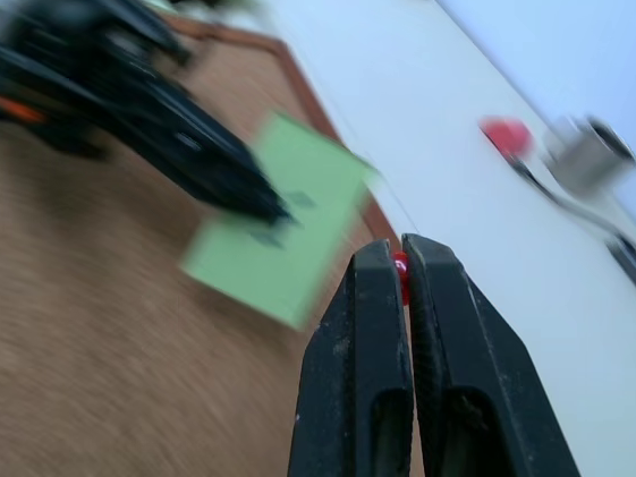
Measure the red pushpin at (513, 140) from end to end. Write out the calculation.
Real size ≈ 5.5 cm
Opposite edges: (496, 119), (525, 154)
Size in the image = √((525 − 496)² + (154 − 119)²) = 45 px
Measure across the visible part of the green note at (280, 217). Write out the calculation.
Real size ≈ 7.2 cm
Opposite edges: (239, 301), (321, 135)
Size in the image = √((321 − 239)² + (301 − 135)²) = 185 px
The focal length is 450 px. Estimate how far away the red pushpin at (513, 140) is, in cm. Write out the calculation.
Distance from the camera = focal length × real size / size in the image = 450 × 5.5 / 45 = 55.0 cm
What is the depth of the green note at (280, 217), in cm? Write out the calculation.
Distance from the camera = focal length × real size / size in the image = 450 × 7.2 / 185 = 17.5 cm
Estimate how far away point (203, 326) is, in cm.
19.3
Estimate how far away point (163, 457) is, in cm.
15.6
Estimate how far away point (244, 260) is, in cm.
16.7
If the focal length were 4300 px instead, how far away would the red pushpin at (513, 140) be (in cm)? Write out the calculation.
Distance from the camera = focal length × real size / size in the image = 4300 × 5.5 / 45 = 525.6 cm
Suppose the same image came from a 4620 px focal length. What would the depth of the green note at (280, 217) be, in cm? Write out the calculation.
Distance from the camera = focal length × real size / size in the image = 4620 × 7.2 / 185 = 179.8 cm
